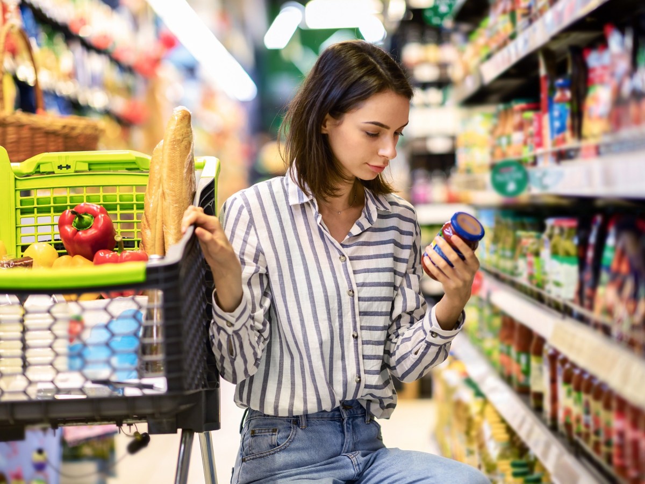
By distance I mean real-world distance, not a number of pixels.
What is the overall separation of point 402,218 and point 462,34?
101 inches

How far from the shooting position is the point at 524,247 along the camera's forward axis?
2.50 metres

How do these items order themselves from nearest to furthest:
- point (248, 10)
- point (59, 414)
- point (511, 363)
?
point (59, 414) → point (511, 363) → point (248, 10)

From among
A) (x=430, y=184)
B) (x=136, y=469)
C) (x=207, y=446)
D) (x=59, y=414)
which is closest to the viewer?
(x=59, y=414)

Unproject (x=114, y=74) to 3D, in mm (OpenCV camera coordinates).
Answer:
(-1751, -1411, 5906)

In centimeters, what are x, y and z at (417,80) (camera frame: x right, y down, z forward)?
(73, -123, 536)

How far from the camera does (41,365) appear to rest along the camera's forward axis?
117cm

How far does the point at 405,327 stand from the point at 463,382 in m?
2.10

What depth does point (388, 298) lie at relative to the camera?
1.66 metres

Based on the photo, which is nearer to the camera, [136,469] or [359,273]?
[359,273]

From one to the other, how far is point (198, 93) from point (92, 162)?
10160 millimetres

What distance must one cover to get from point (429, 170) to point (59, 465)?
369cm

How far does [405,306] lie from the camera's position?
5.53ft

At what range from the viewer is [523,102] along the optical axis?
8.65 ft

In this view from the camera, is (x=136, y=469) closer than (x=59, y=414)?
No

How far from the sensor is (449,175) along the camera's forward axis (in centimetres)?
577

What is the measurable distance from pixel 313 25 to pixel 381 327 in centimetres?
1312

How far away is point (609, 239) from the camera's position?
64.9 inches

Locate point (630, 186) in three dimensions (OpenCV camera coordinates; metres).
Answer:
(0.57, -0.10, 1.29)

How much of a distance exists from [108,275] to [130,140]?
5.63 metres

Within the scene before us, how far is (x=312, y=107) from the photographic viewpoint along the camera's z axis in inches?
65.3

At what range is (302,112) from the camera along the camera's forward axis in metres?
1.68

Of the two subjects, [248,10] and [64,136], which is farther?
[248,10]
